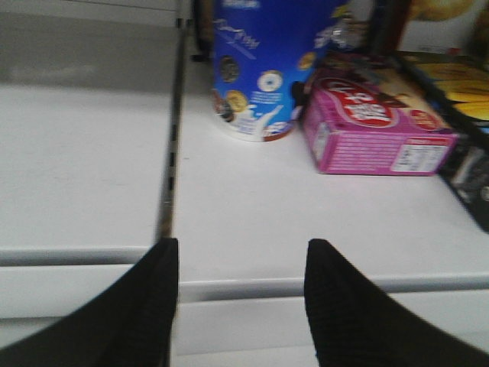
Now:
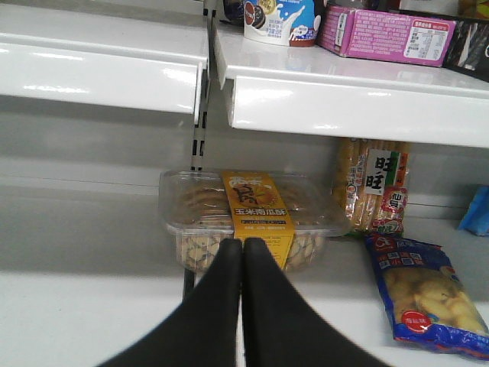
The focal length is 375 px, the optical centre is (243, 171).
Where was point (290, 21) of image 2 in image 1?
[264, 120]
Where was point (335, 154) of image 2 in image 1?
hidden
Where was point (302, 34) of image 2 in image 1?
[278, 129]
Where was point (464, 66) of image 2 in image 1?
[458, 189]
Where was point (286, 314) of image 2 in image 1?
on the gripper
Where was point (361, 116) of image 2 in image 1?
hidden
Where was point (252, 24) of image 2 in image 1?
[221, 115]
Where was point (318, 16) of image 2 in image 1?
[299, 106]
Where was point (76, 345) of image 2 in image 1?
out of view
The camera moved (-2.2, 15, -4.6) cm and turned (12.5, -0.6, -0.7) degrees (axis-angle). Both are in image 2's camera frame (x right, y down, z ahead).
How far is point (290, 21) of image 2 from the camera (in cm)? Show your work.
Same point in image 1: (264, 120)
Lens distortion: small
Without the rotation = (264, 120) rotated by (-12.5, 0.6, 0.7) degrees = (268, 202)
Disparity in y = 202 - 21 = 181 px
Pixels from centre = 202 - 171 = 31 px
Depth = (focal length * move down - pixels from centre * move ahead) / disparity = (375 * 15 - 31 * (-4.6)) / 181 = (5625 - (-142.6)) / 181 = 5767.6 / 181 = 31.9 cm
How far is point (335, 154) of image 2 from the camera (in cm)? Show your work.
Same point in image 1: hidden, so can't triangulate
Depth by eye: about 63.4 cm
